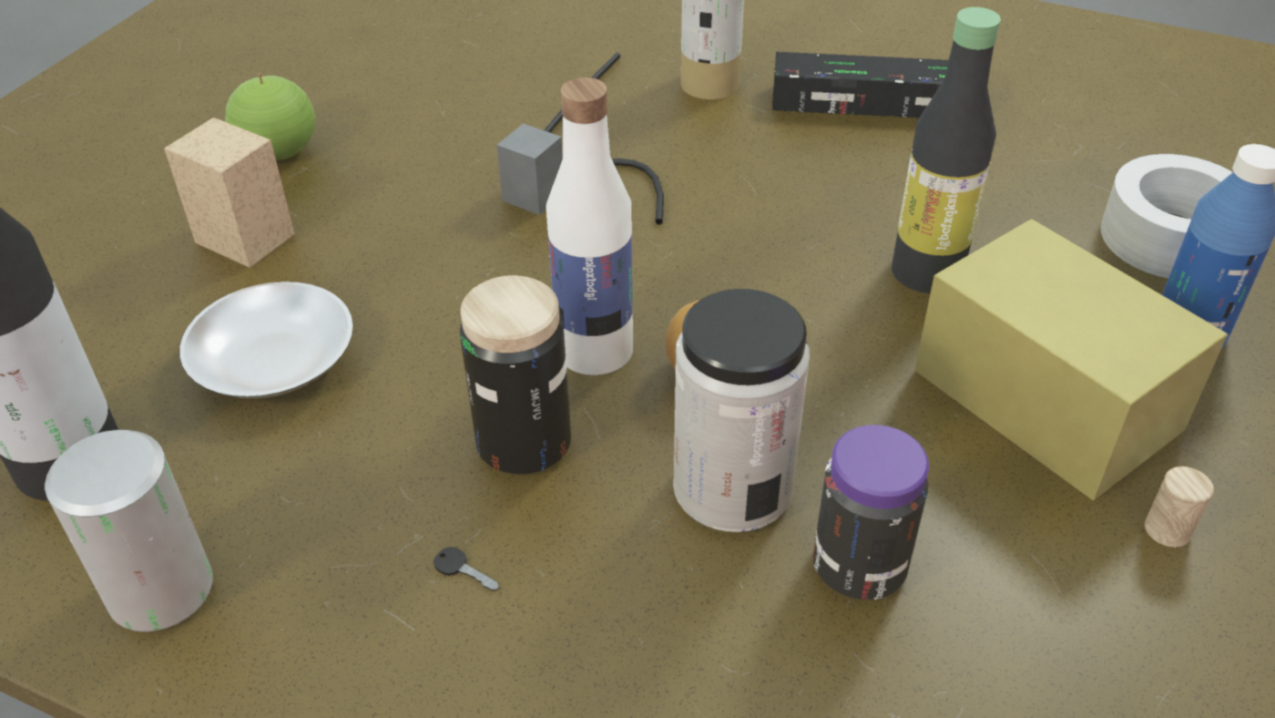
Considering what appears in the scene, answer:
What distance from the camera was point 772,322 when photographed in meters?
0.736

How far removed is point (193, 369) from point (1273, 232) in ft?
2.606

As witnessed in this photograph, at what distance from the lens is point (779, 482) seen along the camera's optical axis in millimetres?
785

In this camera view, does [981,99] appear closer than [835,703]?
No

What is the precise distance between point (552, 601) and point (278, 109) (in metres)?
0.564

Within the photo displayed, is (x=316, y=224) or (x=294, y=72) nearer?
(x=316, y=224)

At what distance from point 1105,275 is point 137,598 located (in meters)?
0.680

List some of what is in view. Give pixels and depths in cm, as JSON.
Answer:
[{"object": "box", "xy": [1065, 354], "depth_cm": 79.6}]

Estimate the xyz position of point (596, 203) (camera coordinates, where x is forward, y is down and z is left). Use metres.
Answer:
(0.821, -0.106, 0.028)

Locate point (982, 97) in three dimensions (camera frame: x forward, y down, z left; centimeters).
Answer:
(88.2, -19.2, -25.3)

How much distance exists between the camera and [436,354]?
3.088 feet

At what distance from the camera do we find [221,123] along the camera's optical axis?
1005 mm

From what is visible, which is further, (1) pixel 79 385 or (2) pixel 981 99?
(2) pixel 981 99

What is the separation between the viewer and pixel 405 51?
1286mm

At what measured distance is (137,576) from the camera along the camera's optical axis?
2.350ft

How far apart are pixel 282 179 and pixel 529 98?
26.0 cm

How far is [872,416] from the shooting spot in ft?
2.916

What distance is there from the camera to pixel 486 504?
2.727 feet
